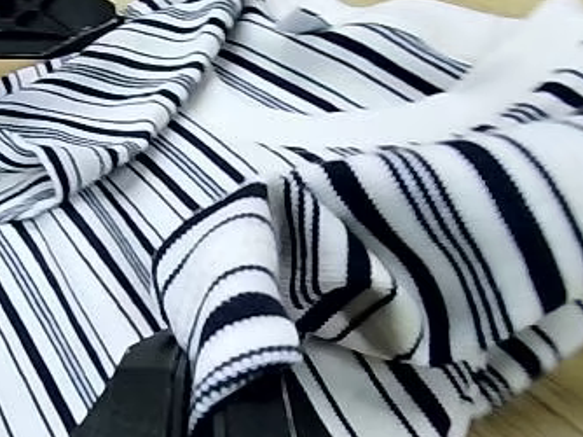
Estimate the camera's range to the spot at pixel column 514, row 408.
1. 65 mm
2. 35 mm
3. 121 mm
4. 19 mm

3.

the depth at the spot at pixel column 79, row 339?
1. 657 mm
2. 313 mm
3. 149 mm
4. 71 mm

3.

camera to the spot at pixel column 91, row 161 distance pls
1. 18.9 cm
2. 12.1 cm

1.

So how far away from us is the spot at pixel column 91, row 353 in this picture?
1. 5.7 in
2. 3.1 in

1.

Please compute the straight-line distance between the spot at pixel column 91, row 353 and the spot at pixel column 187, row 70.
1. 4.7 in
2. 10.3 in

1.

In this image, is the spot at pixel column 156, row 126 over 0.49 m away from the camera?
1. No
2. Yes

1.

